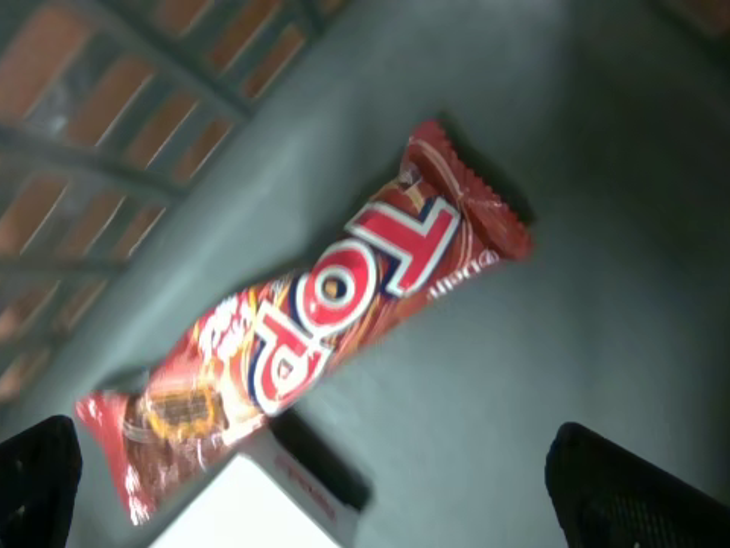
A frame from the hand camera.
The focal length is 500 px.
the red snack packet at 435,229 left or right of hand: right
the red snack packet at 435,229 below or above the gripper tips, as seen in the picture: above
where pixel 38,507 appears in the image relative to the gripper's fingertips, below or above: below
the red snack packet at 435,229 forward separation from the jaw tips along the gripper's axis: 3 in
